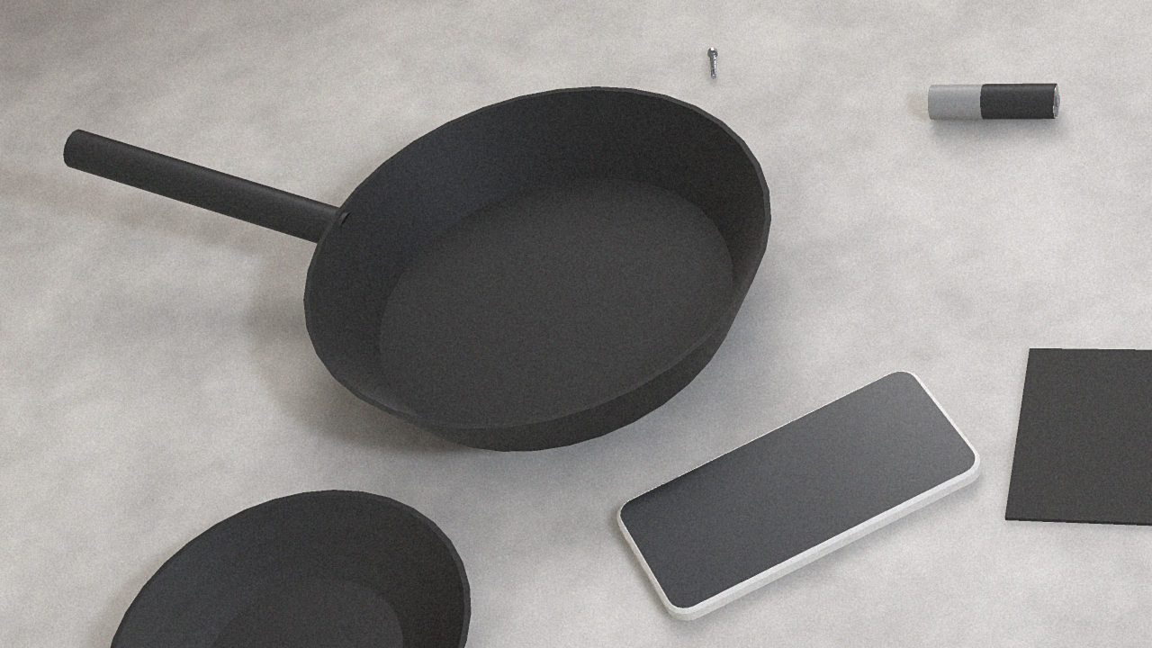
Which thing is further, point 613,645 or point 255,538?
point 255,538

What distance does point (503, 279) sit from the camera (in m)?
1.165

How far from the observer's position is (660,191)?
1.183 m

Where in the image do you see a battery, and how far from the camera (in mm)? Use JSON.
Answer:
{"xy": [994, 101], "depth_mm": 1151}

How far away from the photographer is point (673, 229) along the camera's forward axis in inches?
45.64

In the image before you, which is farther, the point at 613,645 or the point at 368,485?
the point at 368,485

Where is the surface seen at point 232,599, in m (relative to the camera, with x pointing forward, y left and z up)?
(1.052, 0.161, -0.129)

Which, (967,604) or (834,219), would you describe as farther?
(834,219)

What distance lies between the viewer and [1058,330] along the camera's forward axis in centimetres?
105.2

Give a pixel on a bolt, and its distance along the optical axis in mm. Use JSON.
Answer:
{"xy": [713, 56], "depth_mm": 1250}

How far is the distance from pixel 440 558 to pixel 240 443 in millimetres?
164

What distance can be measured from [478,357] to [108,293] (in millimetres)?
241

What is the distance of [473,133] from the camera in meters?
1.201

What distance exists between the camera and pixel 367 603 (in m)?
1.034

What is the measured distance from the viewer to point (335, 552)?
1.053m

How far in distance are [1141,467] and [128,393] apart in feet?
1.717

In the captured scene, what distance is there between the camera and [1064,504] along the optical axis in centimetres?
97.8

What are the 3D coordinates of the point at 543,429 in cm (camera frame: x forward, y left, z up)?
(104.3, 1.5, -4.9)

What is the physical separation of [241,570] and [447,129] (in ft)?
0.907
